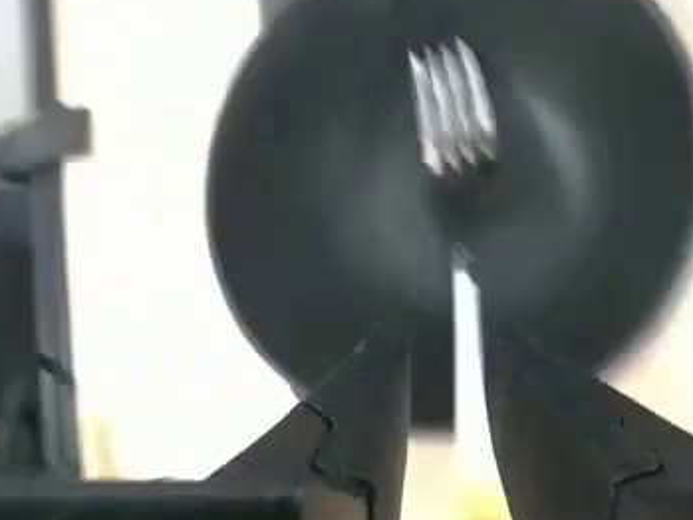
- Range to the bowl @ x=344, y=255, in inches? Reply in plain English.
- It's roughly 9.4 inches from the lens.
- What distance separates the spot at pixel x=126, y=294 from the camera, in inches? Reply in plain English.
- 12.6 inches from the camera.
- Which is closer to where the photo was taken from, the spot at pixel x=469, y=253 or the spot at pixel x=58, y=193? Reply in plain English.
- The nearer one is the spot at pixel x=469, y=253.
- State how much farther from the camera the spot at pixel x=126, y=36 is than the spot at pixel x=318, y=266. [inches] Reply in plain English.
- The gap is 4.1 inches.
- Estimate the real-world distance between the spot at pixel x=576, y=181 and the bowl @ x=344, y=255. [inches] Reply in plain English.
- Roughly 3.4 inches in a straight line.
